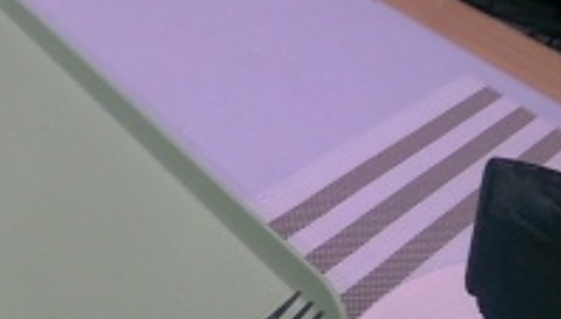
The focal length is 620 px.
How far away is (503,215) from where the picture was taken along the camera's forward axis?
91 millimetres

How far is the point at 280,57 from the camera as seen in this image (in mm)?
390

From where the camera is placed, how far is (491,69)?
0.429m

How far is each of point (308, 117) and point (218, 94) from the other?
0.170 feet

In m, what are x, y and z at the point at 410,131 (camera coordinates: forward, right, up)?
(0.362, 0.070, 0.016)

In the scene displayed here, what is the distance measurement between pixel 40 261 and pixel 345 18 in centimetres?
28.5

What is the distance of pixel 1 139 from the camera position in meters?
0.281

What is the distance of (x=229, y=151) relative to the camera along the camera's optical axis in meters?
0.317

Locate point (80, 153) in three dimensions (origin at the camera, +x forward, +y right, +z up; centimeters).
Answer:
(28.7, -9.7, 0.3)

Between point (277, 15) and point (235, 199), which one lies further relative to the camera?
point (277, 15)

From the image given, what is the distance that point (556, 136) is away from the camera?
15.19 inches

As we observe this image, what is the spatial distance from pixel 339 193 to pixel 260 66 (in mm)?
107

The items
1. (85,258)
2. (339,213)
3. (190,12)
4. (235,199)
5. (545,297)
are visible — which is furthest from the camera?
(190,12)

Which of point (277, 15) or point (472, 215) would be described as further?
point (277, 15)

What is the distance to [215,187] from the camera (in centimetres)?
27.8

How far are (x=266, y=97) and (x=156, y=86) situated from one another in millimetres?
63

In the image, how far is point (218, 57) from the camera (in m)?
0.377

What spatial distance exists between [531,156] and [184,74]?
0.644 feet

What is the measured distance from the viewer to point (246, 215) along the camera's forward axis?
270 mm

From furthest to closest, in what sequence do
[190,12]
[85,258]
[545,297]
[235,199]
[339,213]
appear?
[190,12] → [339,213] → [235,199] → [85,258] → [545,297]

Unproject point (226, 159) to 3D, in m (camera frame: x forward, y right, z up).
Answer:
(0.312, -0.028, 0.000)

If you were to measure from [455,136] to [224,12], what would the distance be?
168 mm

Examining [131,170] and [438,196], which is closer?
[131,170]
